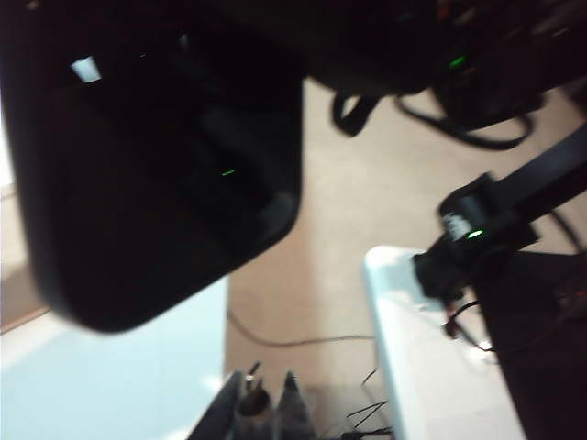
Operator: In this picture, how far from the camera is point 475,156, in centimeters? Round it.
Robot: 228 cm
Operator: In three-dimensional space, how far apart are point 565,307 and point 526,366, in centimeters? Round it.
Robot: 14 cm
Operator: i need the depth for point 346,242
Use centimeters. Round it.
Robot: 154 cm
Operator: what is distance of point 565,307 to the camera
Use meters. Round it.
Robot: 0.56 m
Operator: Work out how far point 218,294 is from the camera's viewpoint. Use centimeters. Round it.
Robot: 40 cm
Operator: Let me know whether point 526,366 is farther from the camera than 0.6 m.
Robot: no
